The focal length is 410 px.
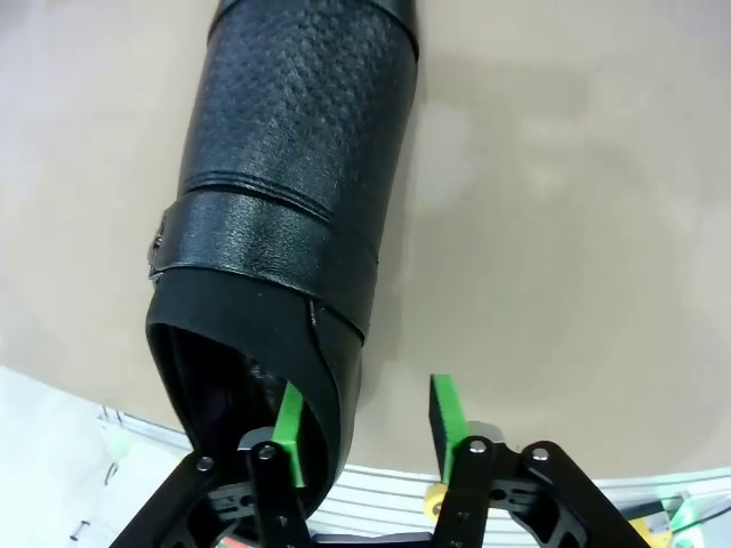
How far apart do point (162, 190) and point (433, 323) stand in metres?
0.157

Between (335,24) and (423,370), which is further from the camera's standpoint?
(423,370)

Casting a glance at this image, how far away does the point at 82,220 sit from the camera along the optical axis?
22.0cm

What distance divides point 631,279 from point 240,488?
182 mm

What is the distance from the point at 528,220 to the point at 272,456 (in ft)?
0.454

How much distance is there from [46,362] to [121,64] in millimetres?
270

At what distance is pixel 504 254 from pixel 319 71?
0.110 meters

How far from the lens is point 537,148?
157 mm

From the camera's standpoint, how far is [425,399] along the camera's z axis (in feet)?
0.710

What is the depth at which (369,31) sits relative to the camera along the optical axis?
0.122m

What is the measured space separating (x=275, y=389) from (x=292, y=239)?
0.221ft

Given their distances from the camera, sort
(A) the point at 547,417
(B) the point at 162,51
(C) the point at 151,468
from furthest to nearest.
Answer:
1. (C) the point at 151,468
2. (A) the point at 547,417
3. (B) the point at 162,51

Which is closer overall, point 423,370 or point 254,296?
point 254,296

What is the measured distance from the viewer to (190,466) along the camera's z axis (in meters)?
0.096

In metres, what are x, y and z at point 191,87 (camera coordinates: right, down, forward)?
(-0.085, -0.096, 0.175)

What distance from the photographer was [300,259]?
0.105 metres

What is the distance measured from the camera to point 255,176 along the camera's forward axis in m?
0.107

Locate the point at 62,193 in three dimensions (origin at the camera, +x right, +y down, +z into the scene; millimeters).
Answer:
(-198, -59, 216)

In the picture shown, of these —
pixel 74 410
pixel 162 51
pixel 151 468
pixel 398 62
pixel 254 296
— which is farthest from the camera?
pixel 74 410

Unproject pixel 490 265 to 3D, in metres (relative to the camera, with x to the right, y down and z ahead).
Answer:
(0.056, -0.008, 0.181)

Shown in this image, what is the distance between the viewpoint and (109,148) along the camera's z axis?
197 mm

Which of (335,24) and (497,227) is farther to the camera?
(497,227)

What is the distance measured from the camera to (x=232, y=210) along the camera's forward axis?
103mm
